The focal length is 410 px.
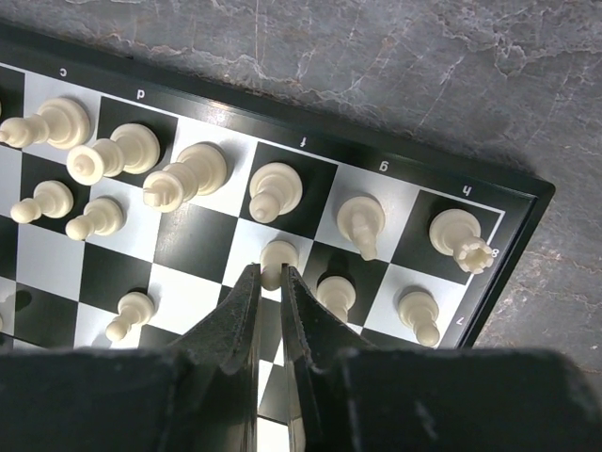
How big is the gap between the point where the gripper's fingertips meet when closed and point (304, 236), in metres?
0.02

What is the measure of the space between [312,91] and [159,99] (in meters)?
0.06

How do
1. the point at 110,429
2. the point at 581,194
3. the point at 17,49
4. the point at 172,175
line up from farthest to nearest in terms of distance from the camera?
the point at 581,194
the point at 17,49
the point at 172,175
the point at 110,429

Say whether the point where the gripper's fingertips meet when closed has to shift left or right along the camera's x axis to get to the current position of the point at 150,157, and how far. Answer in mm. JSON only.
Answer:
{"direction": "left", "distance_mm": 46}

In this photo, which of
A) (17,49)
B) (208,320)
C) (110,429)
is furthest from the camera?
(17,49)

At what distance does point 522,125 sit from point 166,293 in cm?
16.1

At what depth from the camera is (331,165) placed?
0.503ft

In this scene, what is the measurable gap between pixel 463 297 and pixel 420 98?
8.1 centimetres

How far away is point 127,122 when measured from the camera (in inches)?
6.03

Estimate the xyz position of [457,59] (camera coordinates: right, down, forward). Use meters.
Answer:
(0.058, -0.062, 0.154)

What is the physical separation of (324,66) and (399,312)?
0.10m

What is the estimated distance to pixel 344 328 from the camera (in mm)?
89

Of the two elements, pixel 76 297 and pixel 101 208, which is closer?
pixel 101 208

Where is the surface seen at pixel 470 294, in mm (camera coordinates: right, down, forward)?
(68, 27, 167)

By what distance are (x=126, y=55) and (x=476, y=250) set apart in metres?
0.15

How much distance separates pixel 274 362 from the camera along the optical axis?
0.605ft

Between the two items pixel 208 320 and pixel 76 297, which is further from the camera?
pixel 76 297

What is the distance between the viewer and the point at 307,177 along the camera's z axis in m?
0.15

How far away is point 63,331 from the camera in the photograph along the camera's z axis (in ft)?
0.62

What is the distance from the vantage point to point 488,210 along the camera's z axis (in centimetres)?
15.5

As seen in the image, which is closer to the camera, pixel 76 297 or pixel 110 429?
pixel 110 429

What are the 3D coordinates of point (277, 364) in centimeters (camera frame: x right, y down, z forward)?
(-1.1, 6.3, 18.5)

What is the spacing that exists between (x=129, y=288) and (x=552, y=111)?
7.37 inches

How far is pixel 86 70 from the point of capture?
0.485 feet

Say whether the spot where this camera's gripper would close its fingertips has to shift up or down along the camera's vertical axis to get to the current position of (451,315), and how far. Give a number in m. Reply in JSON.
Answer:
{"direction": "down", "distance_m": 0.019}

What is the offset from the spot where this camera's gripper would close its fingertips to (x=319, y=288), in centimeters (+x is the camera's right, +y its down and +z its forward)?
(1.8, 0.8, 1.8)

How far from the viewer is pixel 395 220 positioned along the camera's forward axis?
15.9cm
